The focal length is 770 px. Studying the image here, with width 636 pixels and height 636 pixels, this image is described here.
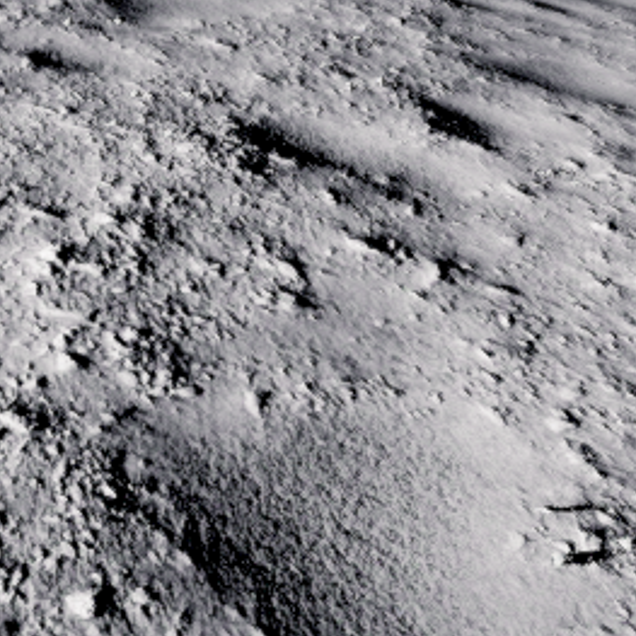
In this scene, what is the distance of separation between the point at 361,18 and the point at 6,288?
414 cm

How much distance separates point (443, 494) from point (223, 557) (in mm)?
550

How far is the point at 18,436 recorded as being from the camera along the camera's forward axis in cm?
165

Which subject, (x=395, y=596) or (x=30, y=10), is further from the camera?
(x=30, y=10)

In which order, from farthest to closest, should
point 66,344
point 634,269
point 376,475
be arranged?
point 634,269, point 66,344, point 376,475

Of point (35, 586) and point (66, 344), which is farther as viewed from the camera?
point (66, 344)

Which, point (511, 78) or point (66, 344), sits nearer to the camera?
point (66, 344)

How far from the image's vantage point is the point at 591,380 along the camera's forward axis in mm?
2297

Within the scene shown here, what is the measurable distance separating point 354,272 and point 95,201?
3.04 ft

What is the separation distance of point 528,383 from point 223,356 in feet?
2.76

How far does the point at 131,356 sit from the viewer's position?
1.97m

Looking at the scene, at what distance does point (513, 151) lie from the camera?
382cm

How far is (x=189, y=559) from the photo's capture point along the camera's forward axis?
1.48 meters

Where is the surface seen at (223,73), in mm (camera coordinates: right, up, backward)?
(-515, 1247, -4084)

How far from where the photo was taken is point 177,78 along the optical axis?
3.90m

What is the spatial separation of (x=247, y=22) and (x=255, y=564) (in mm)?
4226

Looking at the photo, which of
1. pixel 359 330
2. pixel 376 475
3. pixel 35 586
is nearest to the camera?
pixel 35 586

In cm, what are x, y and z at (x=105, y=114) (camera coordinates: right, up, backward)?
(-94, 87, -334)

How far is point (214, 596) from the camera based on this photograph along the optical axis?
4.66 ft

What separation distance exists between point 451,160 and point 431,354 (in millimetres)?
1552

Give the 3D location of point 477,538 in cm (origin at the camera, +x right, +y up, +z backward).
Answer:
(33, -48, -169)

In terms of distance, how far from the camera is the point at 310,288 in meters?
2.44

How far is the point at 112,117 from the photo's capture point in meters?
3.33
